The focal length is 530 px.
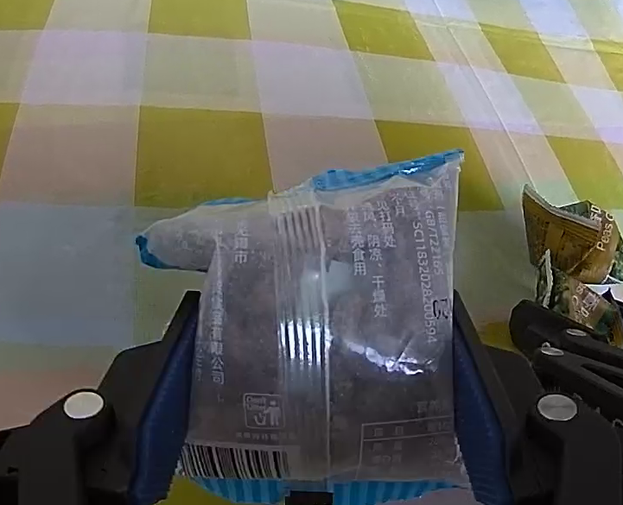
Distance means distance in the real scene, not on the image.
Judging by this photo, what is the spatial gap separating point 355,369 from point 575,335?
0.097 metres

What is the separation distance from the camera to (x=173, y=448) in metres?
0.089

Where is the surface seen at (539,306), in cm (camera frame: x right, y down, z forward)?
(8.7, 2.3, 19.2)

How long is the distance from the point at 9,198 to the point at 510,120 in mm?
266

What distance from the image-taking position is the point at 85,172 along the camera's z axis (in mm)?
200

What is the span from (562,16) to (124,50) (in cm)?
34.6

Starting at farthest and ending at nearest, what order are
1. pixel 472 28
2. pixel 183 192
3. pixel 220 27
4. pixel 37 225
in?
pixel 472 28 → pixel 220 27 → pixel 183 192 → pixel 37 225

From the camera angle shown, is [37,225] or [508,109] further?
[508,109]

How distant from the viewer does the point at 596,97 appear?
33.7 centimetres

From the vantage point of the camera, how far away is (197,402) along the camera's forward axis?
101mm

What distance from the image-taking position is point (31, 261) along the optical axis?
17.5cm

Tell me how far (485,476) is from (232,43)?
24.6 centimetres

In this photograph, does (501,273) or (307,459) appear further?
(501,273)

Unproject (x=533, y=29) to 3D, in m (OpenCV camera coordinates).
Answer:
(0.173, -0.168, 0.361)

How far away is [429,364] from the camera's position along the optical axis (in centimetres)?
10.4

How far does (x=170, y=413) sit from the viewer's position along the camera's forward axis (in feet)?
0.294

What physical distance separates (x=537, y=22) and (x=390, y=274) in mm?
355

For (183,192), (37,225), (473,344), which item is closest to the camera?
(473,344)

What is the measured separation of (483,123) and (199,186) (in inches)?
6.51

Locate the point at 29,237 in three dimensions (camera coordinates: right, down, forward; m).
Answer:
(-0.104, -0.002, 0.178)

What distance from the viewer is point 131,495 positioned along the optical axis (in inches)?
2.67

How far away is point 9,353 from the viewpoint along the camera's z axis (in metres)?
0.156

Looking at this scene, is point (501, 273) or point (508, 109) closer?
point (501, 273)
